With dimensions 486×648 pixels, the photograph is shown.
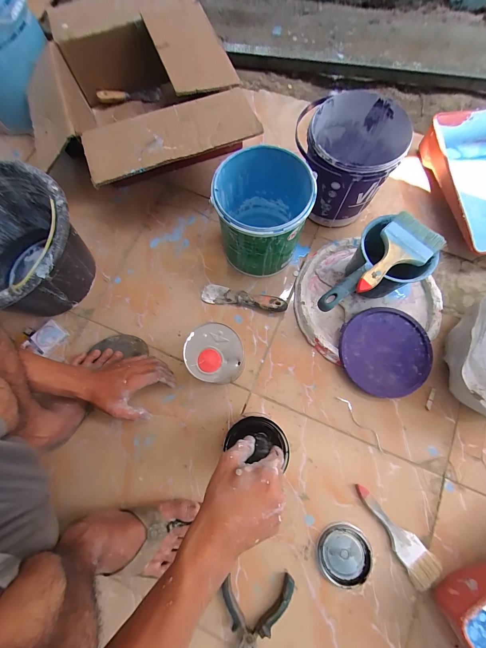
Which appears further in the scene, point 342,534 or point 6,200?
point 6,200

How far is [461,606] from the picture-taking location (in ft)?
1.351

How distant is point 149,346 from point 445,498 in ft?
2.169

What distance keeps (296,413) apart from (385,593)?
329 millimetres

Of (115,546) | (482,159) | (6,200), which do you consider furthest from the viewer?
(482,159)

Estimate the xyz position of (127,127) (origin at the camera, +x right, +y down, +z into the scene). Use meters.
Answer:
(-0.259, -0.440, 0.592)

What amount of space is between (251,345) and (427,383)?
37.1cm

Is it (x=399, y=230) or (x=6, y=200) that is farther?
(x=6, y=200)

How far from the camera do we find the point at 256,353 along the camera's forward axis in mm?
580

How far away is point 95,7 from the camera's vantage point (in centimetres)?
71.2

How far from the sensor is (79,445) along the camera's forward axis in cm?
53.9

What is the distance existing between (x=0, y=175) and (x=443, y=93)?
1.104 m

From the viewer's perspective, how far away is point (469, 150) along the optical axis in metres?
0.683

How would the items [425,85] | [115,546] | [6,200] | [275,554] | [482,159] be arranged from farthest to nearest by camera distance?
[425,85] → [482,159] → [6,200] → [275,554] → [115,546]

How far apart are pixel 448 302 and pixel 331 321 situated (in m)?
0.263

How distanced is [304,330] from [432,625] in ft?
1.795

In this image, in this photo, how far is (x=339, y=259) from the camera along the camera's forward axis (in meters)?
0.619

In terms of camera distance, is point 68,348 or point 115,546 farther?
point 68,348

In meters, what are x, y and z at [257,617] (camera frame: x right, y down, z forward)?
(0.024, 0.506, 0.453)

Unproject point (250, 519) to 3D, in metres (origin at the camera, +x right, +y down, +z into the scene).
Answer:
(0.008, 0.214, 0.288)

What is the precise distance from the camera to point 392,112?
1.658 ft

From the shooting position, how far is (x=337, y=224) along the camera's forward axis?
0.630 m

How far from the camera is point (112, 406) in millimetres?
471
